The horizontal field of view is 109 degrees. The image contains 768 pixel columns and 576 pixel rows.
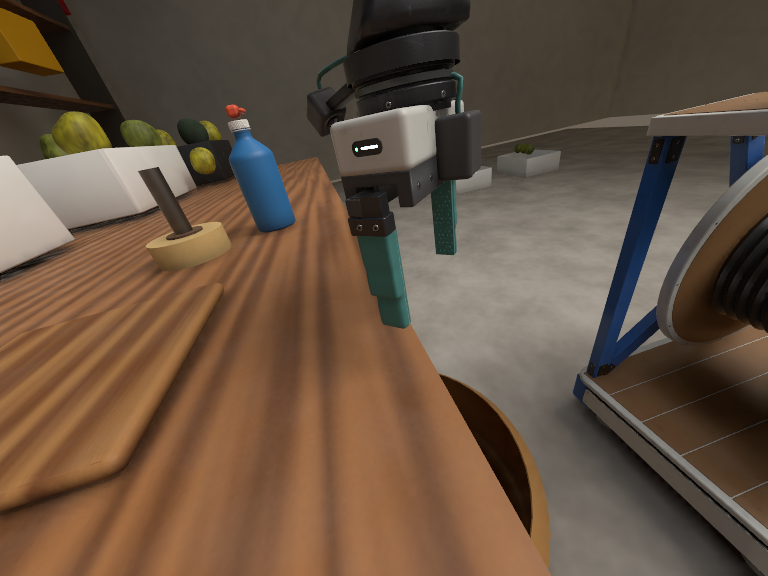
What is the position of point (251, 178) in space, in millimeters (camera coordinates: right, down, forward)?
(-272, -225, 565)

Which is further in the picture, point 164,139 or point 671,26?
point 671,26

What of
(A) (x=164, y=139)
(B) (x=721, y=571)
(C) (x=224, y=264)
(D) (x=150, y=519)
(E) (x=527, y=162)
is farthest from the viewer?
(E) (x=527, y=162)

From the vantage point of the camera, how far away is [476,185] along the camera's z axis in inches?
132.71

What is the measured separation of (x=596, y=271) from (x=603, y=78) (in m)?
8.159

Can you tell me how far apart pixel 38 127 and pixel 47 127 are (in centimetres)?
12.8

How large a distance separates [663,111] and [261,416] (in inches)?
368.55

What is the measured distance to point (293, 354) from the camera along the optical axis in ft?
0.837

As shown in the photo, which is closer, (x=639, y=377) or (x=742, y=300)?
(x=742, y=300)

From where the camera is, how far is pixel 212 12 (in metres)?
4.567

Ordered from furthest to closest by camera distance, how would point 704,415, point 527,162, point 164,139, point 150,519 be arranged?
1. point 527,162
2. point 164,139
3. point 704,415
4. point 150,519

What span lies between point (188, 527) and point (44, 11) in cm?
481.8

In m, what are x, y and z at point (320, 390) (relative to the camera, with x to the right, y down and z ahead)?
(-0.049, 0.079, 0.214)

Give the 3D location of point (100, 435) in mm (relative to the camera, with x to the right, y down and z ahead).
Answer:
(-197, 102, 191)

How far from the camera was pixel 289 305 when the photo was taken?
1.092ft

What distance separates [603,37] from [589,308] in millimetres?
8497

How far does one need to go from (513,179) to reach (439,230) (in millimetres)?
3856

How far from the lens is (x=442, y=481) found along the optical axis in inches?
5.78

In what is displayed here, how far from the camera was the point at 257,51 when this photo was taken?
193.67 inches

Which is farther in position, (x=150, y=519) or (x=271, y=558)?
(x=150, y=519)

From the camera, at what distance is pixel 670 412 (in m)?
0.706

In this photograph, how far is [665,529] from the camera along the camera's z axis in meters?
0.636

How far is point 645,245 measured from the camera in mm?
612
